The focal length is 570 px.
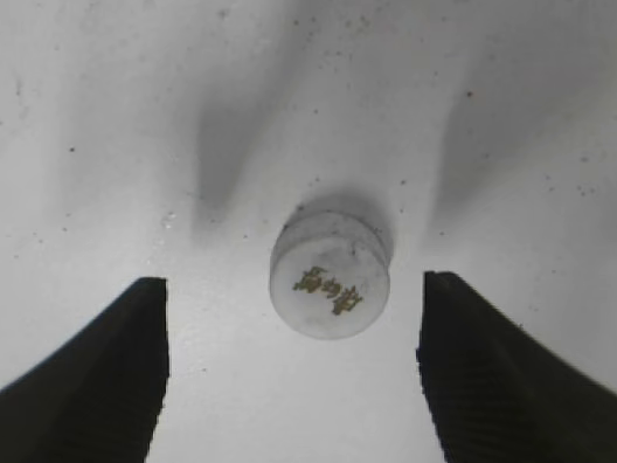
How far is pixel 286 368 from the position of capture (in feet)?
0.516

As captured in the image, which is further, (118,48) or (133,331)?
(118,48)

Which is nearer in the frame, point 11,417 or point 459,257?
point 11,417

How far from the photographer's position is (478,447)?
0.093 m

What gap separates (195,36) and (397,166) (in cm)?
5.4

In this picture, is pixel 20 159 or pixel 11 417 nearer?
pixel 11 417

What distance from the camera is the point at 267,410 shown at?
0.163 meters

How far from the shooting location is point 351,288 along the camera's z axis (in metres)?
0.132

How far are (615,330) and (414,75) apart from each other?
3.31 inches

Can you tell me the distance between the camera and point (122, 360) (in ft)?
0.307

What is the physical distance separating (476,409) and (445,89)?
67mm

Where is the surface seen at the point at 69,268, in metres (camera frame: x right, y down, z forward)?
(-0.060, 0.009, 0.146)

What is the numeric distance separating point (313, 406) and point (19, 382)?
0.312ft

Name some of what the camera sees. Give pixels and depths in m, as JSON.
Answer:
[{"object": "cap", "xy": [330, 275], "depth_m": 0.131}]

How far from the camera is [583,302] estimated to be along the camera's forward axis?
0.146 meters

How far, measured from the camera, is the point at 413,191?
0.444 feet

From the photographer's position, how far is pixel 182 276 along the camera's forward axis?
5.76 inches

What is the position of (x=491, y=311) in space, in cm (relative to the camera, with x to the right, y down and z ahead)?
(3.2, 1.4, 10.1)
